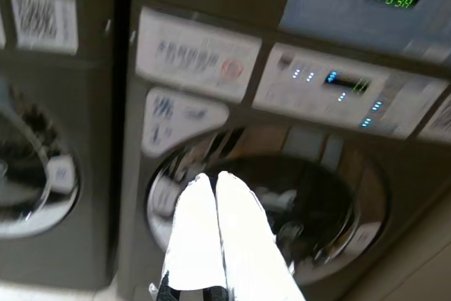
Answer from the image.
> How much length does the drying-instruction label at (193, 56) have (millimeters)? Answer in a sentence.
The longest visible dimension of the drying-instruction label at (193, 56) is 190 mm.
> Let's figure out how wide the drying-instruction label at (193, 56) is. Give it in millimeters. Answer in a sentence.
To fit around the drying-instruction label at (193, 56), the fingers should spread 106 mm.
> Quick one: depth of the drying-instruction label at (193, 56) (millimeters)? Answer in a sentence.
Looking through the camera, the drying-instruction label at (193, 56) is about 600 mm away.
